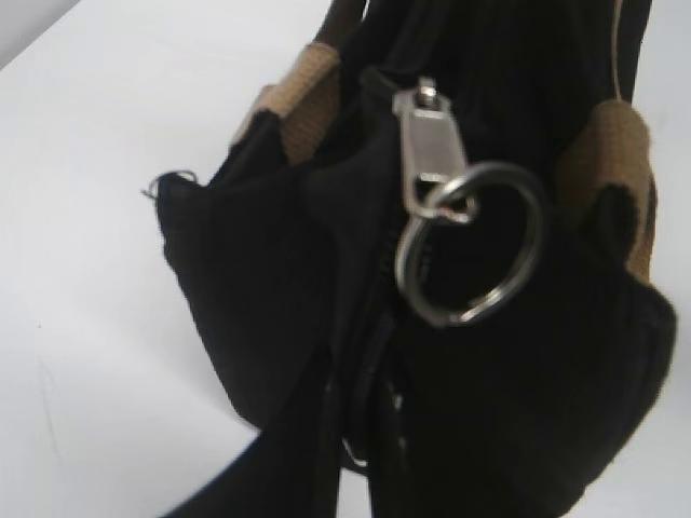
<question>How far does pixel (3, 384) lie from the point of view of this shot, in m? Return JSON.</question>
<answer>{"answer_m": 0.303}</answer>
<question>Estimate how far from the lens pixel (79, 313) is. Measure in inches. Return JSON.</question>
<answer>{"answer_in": 12.6}</answer>
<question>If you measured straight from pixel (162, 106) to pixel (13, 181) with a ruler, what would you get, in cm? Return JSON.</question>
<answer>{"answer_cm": 11.4}</answer>
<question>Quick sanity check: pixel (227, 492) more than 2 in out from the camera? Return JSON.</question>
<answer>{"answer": true}</answer>
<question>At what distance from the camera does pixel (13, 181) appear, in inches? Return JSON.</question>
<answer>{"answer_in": 14.6}</answer>
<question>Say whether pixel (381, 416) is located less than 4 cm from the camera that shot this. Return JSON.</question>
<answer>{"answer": false}</answer>
